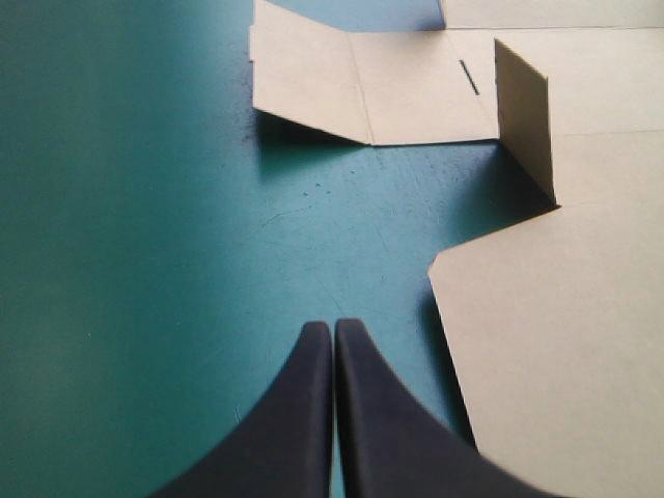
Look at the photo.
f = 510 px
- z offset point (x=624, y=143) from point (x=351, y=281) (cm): 9.8
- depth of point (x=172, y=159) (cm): 39.2
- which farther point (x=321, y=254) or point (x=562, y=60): point (x=562, y=60)
